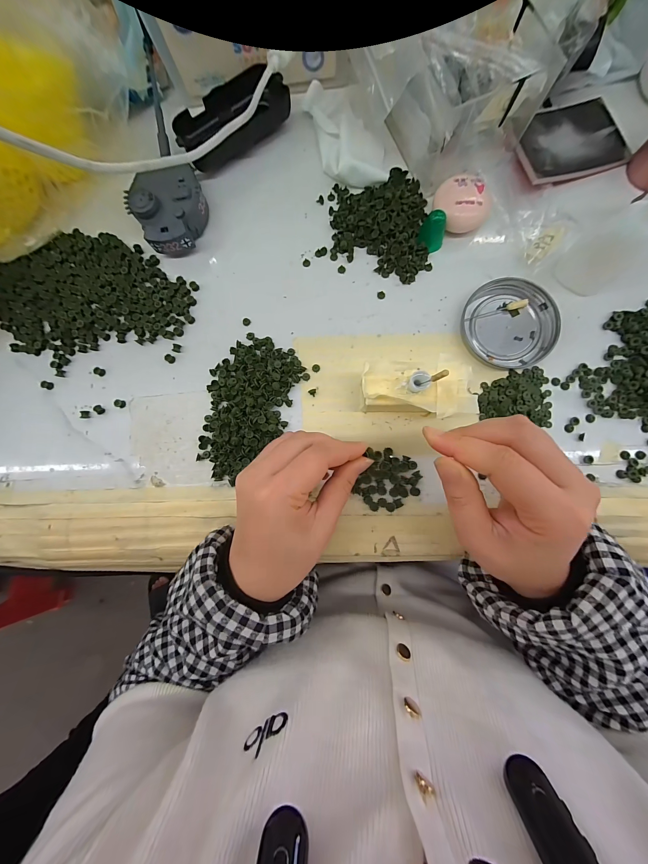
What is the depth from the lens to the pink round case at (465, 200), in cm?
25.4
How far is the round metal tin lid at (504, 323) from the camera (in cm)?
25.1
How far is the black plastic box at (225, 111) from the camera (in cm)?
28.1
